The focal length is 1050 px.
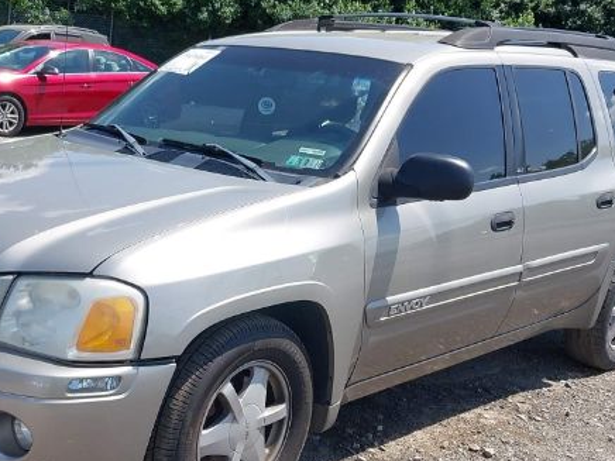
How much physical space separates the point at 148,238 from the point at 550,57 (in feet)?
9.42

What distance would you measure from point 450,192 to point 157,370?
1.40 meters

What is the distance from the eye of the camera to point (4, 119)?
16063mm

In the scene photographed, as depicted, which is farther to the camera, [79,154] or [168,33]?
[168,33]

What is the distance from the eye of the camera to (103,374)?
328 cm

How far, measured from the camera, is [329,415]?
13.6 ft

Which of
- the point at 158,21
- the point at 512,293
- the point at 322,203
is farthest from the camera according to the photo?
the point at 158,21

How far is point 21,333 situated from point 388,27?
311 centimetres

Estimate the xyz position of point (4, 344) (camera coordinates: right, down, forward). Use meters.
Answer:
(-0.97, 0.37, 3.30)

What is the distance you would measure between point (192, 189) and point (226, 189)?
0.42 feet

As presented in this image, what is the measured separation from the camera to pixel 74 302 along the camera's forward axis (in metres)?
3.29

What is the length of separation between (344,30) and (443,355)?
1918 mm

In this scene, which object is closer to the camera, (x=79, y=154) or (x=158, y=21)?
(x=79, y=154)

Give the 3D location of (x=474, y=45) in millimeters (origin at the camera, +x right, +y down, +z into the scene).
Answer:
(780, -866, 5025)

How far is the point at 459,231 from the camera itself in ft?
15.0

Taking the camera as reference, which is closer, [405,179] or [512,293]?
[405,179]

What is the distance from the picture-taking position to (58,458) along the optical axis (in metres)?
3.31

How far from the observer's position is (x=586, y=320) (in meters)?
5.94

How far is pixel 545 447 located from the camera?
16.7 ft

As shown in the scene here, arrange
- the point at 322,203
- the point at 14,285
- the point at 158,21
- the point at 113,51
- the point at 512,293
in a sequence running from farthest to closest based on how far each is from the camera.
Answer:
the point at 158,21 > the point at 113,51 > the point at 512,293 > the point at 322,203 > the point at 14,285

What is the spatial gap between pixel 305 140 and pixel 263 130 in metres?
0.23

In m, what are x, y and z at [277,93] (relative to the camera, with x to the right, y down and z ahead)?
(-0.14, -0.60, 4.66)

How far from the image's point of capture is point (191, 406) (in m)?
3.50
